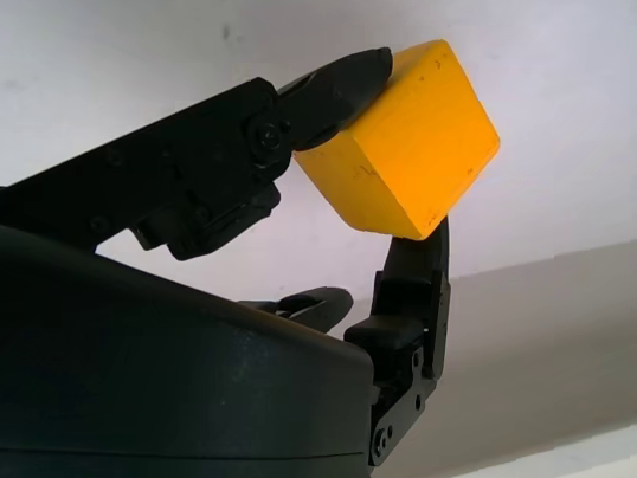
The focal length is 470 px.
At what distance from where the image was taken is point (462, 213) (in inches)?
18.97

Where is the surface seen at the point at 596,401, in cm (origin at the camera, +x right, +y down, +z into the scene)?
(50.1, 29.4, 81.6)

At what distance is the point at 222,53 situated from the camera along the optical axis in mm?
240

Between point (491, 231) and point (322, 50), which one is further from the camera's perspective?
point (491, 231)

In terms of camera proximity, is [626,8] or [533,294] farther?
[533,294]

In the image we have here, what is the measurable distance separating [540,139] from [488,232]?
0.589ft

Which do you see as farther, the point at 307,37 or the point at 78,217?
the point at 307,37

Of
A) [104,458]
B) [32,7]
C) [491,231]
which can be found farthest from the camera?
[491,231]

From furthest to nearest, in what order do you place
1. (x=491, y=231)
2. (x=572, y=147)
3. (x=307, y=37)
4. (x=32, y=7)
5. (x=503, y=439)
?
1. (x=503, y=439)
2. (x=491, y=231)
3. (x=572, y=147)
4. (x=307, y=37)
5. (x=32, y=7)

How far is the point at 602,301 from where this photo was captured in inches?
33.18

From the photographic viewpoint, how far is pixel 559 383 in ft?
2.689

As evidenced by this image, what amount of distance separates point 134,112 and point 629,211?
61.5cm

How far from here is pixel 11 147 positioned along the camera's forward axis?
270 mm

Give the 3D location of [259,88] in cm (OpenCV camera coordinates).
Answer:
(-1.1, -2.9, 8.8)

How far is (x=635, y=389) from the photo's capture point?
0.833 meters

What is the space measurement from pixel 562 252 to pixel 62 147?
2.236 feet

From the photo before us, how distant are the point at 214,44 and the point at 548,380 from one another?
2.713 feet

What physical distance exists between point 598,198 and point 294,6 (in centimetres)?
46.3

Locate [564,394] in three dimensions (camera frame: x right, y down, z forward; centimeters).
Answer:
(43.9, 27.9, 81.3)

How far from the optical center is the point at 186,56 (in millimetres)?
236

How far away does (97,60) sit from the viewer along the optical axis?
22.8 centimetres

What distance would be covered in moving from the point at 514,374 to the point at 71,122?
0.797m

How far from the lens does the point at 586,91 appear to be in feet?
1.113
